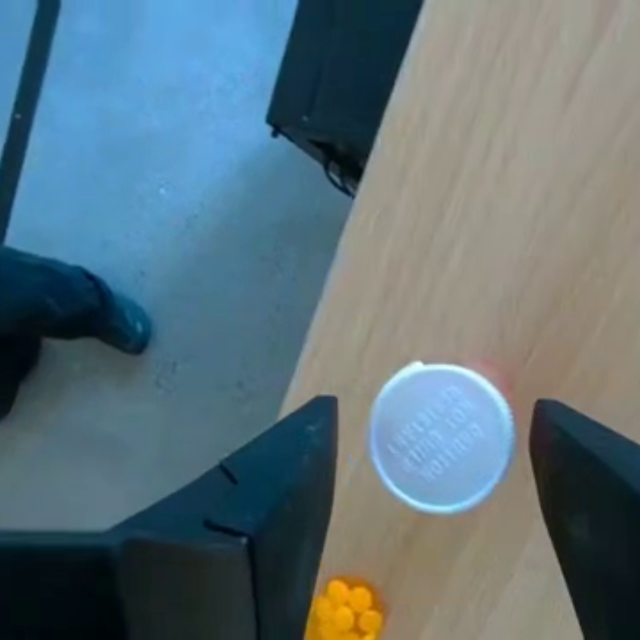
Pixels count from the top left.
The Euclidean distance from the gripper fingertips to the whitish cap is 1 centimetre.
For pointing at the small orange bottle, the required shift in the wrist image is down.
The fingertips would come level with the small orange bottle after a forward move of 3 centimetres.
